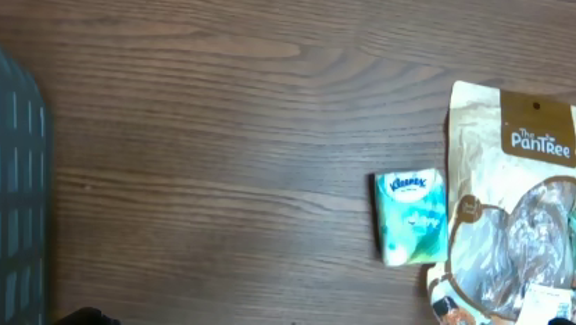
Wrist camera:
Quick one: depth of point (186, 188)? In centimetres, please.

About 37.5 centimetres.

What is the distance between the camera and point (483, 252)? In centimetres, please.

About 36.2 centimetres.

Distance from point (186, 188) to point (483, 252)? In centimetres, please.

Just about 25.1 centimetres.

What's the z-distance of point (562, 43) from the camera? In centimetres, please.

Around 40.2 centimetres.

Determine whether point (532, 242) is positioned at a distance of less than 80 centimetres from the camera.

Yes.

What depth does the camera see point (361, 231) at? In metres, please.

Point (361, 231) sits about 0.381 metres away.

